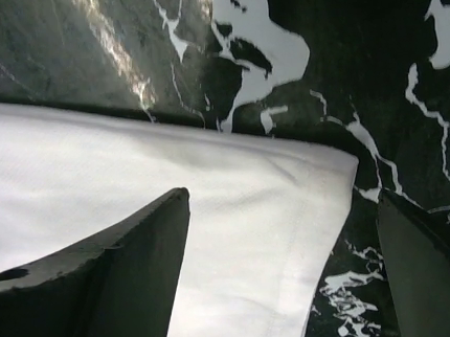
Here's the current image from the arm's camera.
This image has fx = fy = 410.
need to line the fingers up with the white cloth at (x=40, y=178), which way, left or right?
left

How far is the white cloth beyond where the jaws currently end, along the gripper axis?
2.6 cm

